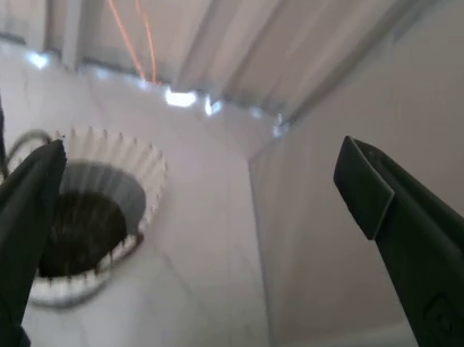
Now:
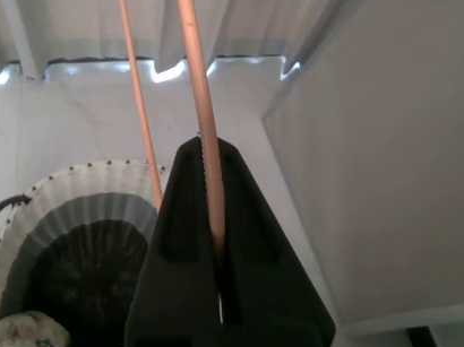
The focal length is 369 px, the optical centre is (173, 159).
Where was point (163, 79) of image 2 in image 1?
[175, 103]
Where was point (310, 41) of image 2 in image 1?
[305, 109]
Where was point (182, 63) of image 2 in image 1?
[193, 95]
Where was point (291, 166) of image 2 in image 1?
[262, 205]
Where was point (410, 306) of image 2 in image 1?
[329, 334]
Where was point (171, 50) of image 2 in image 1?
[188, 81]
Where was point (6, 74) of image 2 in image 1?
[46, 57]
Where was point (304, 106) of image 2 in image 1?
[286, 156]
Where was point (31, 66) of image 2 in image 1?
[71, 57]
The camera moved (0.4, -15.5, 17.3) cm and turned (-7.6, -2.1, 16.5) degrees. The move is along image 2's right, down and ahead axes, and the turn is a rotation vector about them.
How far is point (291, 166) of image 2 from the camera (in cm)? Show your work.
Match in image 1: (262, 205)
Lens distortion: small
Corrected for the turn = (262, 205) rotated by (7.6, 2.1, -16.5) degrees = (278, 127)
Disparity in y = 127 - 166 = -39 px
Pixels from centre = 127 - 159 = -32 px
Depth = (focal length * move down - pixels from centre * move ahead) / disparity = (369 * (-15.5) - (-32) * 17.3) / (-39) = (-5719.5 - (-553.6)) / (-39) = -5165.9 / (-39) = 132.5 cm
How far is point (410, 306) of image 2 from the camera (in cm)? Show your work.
Match in image 1: (329, 334)
Lens distortion: small
Corrected for the turn = (329, 334) rotated by (7.6, 2.1, -16.5) degrees = (373, 230)
Disparity in y = 230 - 306 = -76 px
Pixels from centre = 230 - 159 = 71 px
Depth = (focal length * move down - pixels from centre * move ahead) / disparity = (369 * (-15.5) - 71 * 17.3) / (-76) = (-5719.5 - 1228.3) / (-76) = -6947.8 / (-76) = 91.4 cm
